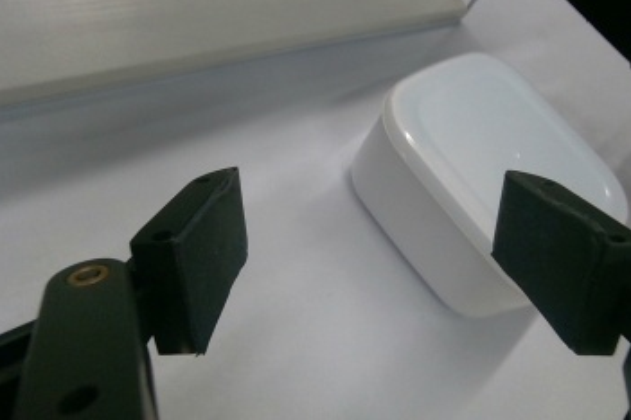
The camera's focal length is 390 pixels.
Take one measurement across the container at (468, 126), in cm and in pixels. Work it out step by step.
True span ≈ 12.0 cm
Edge pixels: (398, 246), (557, 114)
Apparent span = √((557 − 398)² + (246 − 114)²) = 207 px
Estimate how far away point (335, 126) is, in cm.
24.4
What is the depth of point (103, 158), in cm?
18.0
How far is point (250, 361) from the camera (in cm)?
16.2
